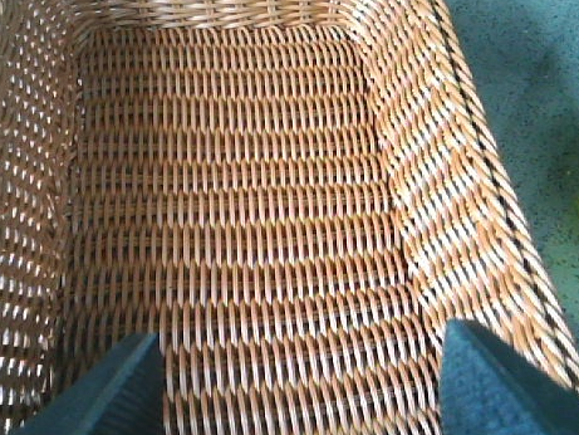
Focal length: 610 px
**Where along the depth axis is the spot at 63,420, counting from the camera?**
7.8 centimetres.

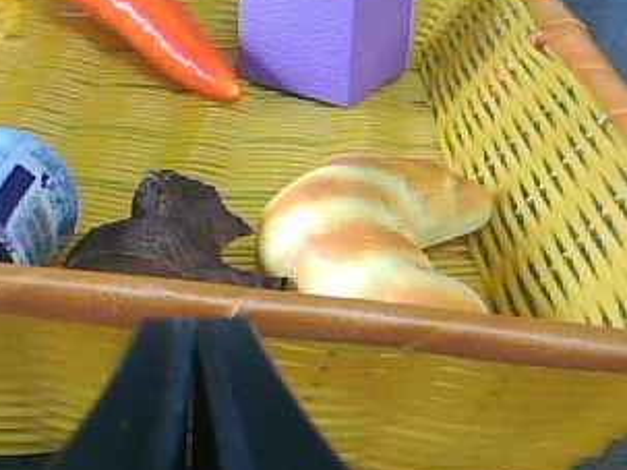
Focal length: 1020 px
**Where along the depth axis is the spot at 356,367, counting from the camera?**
22.2 centimetres.

